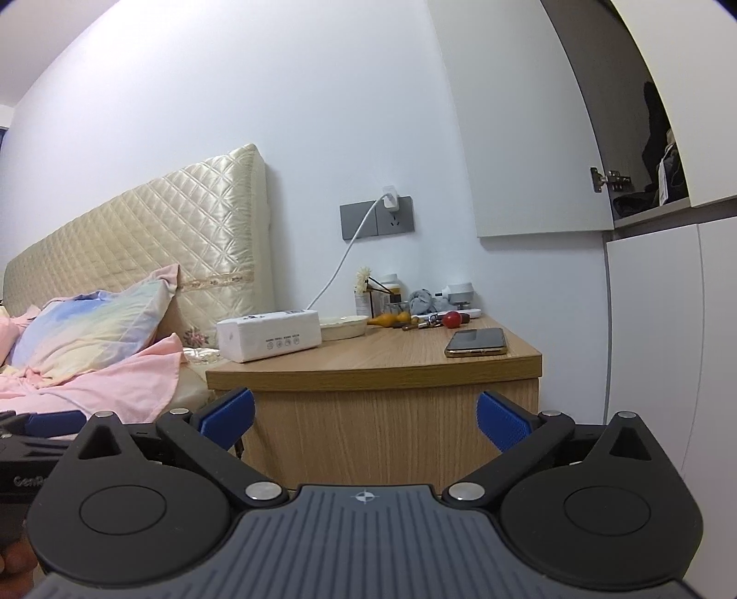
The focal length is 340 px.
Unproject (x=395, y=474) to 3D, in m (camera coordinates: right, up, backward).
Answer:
(0.037, -0.191, -0.364)

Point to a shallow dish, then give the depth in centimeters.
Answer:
(343, 326), 57.4 centimeters

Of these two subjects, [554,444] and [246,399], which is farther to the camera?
[246,399]

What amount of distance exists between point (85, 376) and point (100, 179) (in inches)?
40.37

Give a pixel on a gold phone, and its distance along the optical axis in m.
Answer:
(477, 342), 0.382 m

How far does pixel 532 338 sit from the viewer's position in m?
0.73

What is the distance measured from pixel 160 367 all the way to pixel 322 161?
0.61 meters

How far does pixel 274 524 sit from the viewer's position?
4.7 centimetres

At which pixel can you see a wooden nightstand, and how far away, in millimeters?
[383, 415], 360 millimeters

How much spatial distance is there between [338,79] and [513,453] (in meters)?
0.96

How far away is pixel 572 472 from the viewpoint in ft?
0.18

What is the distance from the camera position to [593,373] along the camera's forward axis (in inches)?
27.53

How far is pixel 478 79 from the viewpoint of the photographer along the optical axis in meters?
0.68

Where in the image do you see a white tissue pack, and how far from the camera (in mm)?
[270, 342], 456 mm

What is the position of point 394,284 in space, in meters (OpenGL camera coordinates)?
(0.069, 0.052, -0.756)

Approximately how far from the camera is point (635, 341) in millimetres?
558

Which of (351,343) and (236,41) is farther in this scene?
(236,41)

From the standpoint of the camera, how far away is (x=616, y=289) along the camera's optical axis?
63.7cm

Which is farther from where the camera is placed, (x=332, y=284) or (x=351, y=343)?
(x=332, y=284)

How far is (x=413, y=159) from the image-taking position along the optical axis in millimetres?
756

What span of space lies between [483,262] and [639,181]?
0.47 meters
